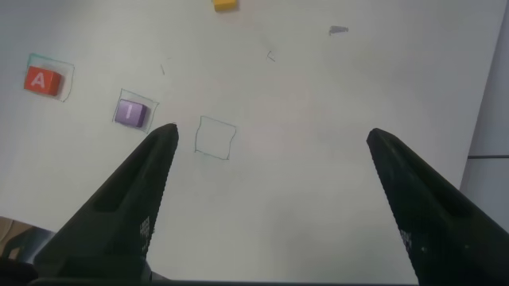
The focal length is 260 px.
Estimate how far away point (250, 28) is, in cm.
35.7
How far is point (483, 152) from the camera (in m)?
0.374
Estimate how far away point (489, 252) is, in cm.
6.8
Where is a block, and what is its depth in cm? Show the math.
Pixel: (43, 79)
Endpoints: (39, 92), (45, 69)
Size in the image = √((45 − 39)² + (92 − 69)²) = 24 px
True size ≈ 3.0 cm
Depth = focal length × true size / size in the image = 260 × 3.0 / 24 = 32.5 cm
